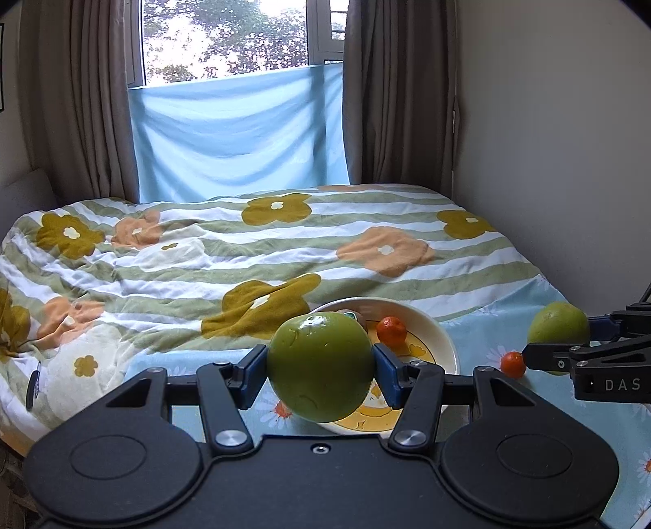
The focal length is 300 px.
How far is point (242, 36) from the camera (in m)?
1.097
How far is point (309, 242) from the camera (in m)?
0.947
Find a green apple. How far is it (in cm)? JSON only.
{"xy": [320, 357], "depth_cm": 12.0}
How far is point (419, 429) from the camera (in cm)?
6.5
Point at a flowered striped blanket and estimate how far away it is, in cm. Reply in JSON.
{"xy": [105, 281], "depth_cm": 82.4}
